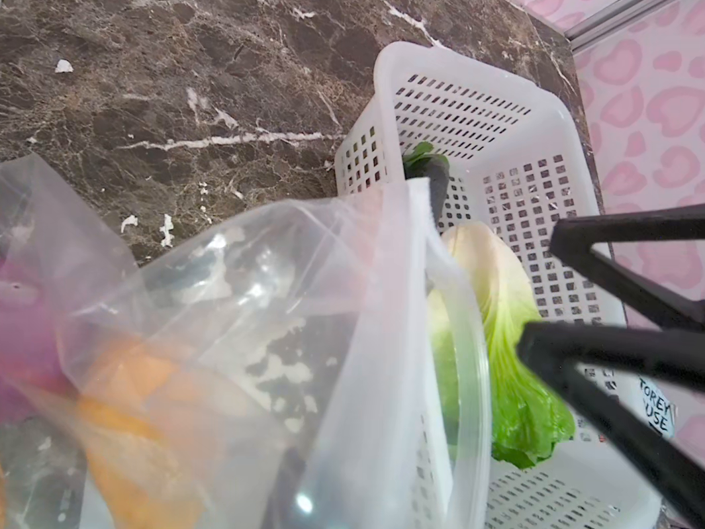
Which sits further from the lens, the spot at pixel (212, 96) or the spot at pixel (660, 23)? the spot at pixel (660, 23)
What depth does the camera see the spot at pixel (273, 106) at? 35.5 centimeters
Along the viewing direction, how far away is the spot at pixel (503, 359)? 32.7 centimeters
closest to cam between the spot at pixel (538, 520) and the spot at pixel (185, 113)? the spot at pixel (185, 113)
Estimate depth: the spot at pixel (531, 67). 66.4 centimeters
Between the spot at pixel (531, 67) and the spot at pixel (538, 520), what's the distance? 55.1 centimeters
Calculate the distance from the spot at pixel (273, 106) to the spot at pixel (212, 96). 5.3 centimeters
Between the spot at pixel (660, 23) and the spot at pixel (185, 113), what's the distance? 78.4 centimeters
